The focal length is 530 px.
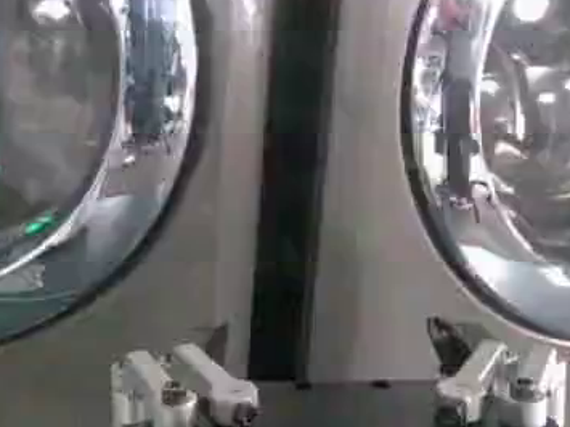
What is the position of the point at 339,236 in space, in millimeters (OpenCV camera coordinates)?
(66, 28, 625)

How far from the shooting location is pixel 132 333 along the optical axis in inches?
23.94

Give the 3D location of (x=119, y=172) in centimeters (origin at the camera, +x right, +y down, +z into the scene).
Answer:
(-16.1, -4.0, 51.9)

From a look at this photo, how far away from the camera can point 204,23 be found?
527 millimetres

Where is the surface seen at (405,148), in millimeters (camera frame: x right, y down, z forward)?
(140, -75, 602)

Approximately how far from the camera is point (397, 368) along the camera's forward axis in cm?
67.8

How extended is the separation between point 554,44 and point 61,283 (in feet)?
2.081

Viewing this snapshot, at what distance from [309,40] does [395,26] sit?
99mm

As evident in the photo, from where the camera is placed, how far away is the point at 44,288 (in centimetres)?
53.9

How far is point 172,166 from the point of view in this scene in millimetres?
535

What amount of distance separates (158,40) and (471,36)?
0.324m

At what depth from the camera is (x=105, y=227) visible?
1.748 ft

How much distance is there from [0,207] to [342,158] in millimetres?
380

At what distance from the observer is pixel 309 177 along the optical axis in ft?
2.094

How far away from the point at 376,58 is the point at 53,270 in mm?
405

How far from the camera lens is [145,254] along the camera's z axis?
58.6cm

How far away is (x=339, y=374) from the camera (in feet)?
2.169

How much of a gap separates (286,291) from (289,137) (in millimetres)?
200
